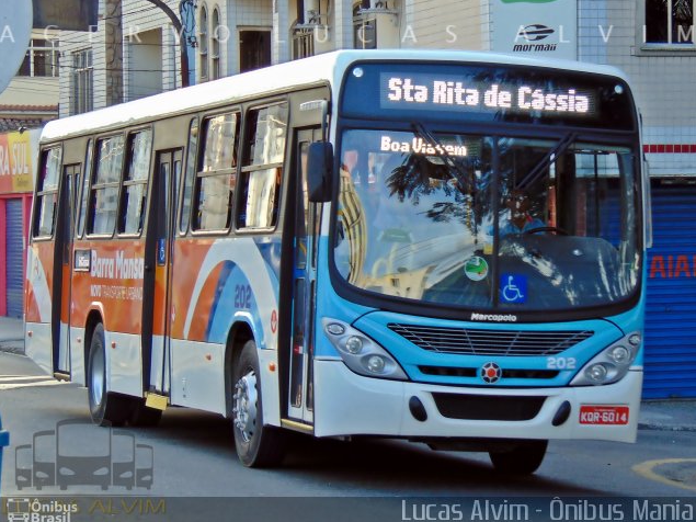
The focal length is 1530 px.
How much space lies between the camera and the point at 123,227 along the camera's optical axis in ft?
51.4

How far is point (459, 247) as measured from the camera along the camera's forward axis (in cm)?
1096

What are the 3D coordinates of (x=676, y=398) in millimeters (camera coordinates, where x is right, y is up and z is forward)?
(4351, -1820, 20248)

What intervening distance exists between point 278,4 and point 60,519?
20361 mm

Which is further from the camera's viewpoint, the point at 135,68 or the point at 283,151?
the point at 135,68

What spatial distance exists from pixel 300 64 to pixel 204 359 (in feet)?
9.82

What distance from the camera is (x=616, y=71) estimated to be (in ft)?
38.3

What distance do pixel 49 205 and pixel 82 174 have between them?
130 centimetres

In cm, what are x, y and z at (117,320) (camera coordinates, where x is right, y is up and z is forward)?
(-237, -61, 1573)

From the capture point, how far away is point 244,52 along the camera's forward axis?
103ft

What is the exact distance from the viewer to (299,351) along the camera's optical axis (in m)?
11.4

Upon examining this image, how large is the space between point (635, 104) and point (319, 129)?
2.44 m

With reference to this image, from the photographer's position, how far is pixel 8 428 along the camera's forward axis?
50.8 ft

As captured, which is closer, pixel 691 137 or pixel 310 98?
pixel 310 98

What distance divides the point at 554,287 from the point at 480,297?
0.58 m

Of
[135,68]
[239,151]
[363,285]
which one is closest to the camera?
[363,285]

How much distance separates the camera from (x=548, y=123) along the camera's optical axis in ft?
37.2

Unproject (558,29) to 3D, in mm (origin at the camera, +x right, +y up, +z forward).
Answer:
(2763, 3044, 20093)

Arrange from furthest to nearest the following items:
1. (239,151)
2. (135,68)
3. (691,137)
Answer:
1. (135,68)
2. (691,137)
3. (239,151)

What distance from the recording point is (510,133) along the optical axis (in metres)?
11.2

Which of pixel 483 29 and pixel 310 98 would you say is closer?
pixel 310 98

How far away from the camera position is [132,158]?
15657 millimetres

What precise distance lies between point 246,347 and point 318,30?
15867 mm
